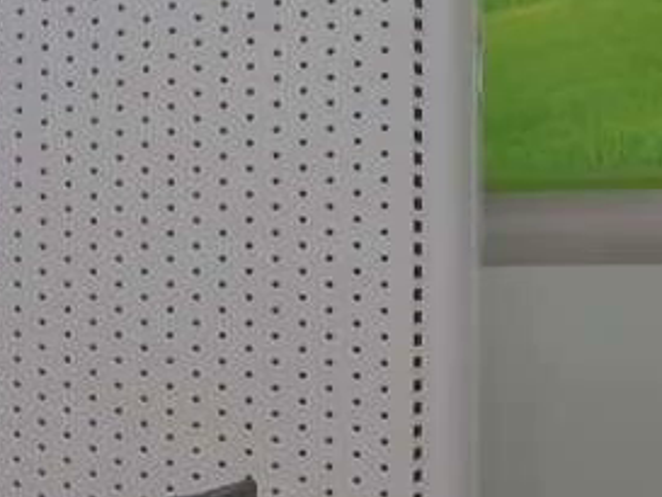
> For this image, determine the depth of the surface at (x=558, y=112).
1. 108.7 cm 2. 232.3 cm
1
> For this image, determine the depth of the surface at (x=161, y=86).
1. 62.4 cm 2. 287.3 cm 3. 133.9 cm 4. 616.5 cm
1
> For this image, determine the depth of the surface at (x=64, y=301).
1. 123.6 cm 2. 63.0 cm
2
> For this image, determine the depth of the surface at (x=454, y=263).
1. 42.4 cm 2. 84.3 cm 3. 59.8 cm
3
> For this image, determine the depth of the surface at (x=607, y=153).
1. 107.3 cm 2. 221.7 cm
1
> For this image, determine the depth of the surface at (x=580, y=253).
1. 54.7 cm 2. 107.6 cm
2
